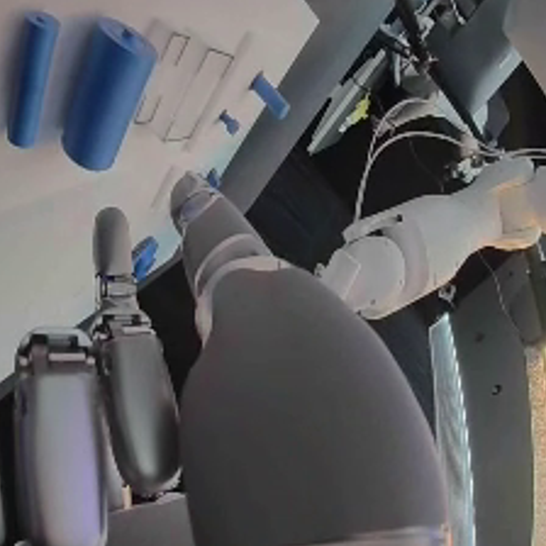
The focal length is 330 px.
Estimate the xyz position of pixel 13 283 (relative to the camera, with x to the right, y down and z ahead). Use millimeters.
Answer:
(-191, 3, 190)

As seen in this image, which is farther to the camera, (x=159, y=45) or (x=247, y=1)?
(x=247, y=1)

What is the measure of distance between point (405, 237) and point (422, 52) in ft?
1.975

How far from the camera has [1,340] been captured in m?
0.216

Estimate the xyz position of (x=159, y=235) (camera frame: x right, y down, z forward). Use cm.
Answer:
(-14.7, -4.2, 41.0)

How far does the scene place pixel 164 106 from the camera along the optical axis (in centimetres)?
20.1

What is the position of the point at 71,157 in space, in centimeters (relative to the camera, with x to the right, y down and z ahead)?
(-9.9, -5.0, 14.1)

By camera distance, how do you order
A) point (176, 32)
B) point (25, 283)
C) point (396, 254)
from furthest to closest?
point (396, 254), point (25, 283), point (176, 32)

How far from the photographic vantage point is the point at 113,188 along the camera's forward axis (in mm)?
240

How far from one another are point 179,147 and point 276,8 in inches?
5.37

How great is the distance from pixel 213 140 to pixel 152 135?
108 mm

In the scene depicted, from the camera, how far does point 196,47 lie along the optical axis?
0.184 m

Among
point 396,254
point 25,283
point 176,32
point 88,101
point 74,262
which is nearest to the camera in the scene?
point 88,101

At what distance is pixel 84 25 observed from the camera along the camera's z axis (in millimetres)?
118

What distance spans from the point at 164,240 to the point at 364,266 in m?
0.269

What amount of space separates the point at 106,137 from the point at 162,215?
0.230 meters

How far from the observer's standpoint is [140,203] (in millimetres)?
298

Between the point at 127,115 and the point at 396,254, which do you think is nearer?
the point at 127,115

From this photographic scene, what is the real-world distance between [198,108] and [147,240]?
0.611ft

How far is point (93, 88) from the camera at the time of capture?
0.125 m

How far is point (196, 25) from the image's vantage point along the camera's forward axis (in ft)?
0.627

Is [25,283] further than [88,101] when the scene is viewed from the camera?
Yes

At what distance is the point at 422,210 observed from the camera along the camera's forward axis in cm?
43.7
